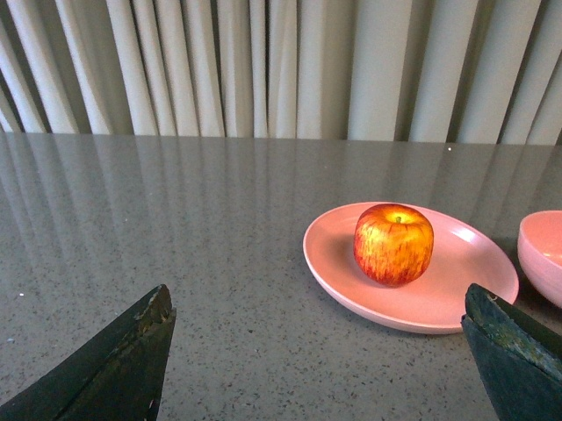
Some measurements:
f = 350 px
Query: Using the apple as the anchor, say whether the bowl located at (541, 231) is right or left of it in the image.
Options: right | left
Result: right
Query: Which horizontal direction does the plate located at (426, 306) take toward the bowl located at (541, 231) in this image, right or left?
Options: right | left
Result: right
Query: In the image, should the plate located at (426, 306) move up or down to reach the apple?
Options: down | up
Result: up
